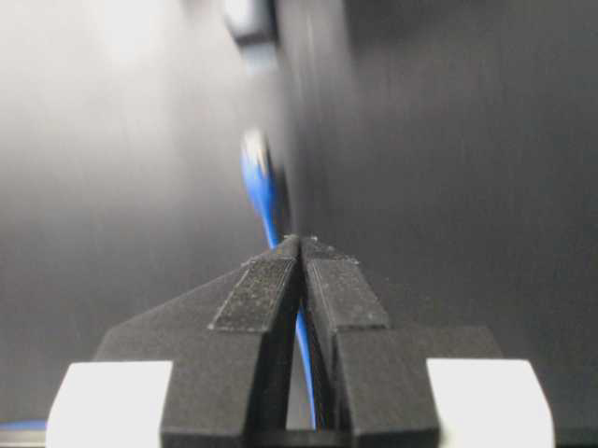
| distance camera to the point at (468, 14) | 30.1 cm |
| farther one between the point at (37, 31) and the point at (559, 368) | the point at (37, 31) |
| Euclidean distance the point at (468, 14) to the point at (134, 252) | 20.4 cm |
| true distance the point at (37, 31) to the point at (145, 258) | 14.9 cm |
| camera depth of the point at (145, 258) | 30.2 cm |
| camera-to-point at (145, 118) distance | 31.8 cm |
| estimated depth of the point at (134, 252) | 30.4 cm |
